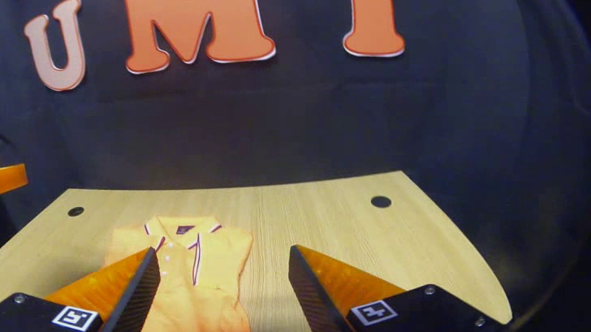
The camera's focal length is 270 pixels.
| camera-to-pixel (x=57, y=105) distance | 49.1 cm |
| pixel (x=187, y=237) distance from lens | 48.8 cm |
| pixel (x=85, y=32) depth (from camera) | 40.1 cm |
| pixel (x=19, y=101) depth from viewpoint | 43.7 cm |
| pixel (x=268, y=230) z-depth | 52.9 cm |
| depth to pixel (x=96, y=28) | 40.3 cm |
